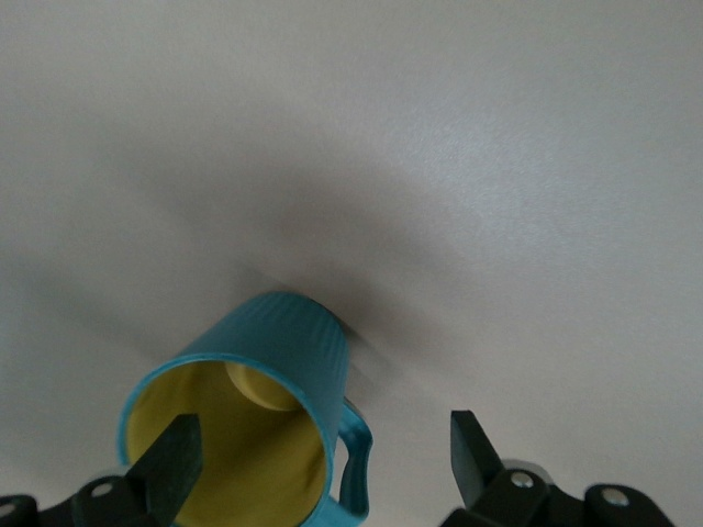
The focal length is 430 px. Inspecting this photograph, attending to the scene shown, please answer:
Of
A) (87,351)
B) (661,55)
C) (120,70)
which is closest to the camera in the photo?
(661,55)

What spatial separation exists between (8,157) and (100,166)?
0.055 m

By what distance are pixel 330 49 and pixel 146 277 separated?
0.530ft

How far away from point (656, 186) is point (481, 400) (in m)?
0.144

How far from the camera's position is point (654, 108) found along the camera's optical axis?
0.204 m

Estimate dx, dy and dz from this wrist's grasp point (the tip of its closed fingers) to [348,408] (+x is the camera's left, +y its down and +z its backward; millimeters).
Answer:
(-8, 22, -78)

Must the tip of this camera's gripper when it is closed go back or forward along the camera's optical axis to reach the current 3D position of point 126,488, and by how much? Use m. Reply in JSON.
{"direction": "back", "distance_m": 0.059}

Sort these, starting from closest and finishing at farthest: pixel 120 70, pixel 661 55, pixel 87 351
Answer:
pixel 661 55 < pixel 120 70 < pixel 87 351

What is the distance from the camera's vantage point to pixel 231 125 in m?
0.224

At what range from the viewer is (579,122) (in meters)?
0.208

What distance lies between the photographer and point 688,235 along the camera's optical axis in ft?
0.702

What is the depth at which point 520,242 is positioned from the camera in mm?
222

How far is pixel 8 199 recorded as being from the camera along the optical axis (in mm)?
244

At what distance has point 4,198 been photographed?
0.244 metres

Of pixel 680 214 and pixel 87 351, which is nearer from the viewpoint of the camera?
pixel 680 214

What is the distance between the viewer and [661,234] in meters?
0.215

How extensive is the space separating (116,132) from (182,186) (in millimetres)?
46

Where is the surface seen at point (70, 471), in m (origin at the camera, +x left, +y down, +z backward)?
(0.187, 0.136, -0.278)

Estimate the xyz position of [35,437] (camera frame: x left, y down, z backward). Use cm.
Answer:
(20.8, 11.3, -27.5)

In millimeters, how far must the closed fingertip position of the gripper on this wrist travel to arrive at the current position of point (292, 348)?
32

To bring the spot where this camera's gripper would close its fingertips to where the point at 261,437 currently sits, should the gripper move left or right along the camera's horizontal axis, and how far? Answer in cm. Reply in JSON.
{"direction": "left", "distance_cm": 3.8}

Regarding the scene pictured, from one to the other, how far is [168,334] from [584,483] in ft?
0.854

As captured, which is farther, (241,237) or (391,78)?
(241,237)

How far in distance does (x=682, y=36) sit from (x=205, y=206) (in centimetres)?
24.9

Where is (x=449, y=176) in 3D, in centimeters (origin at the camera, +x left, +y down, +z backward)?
(-4.9, -4.6, -21.9)

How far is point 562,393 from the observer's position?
0.776 ft

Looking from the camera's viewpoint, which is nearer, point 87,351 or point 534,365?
point 534,365
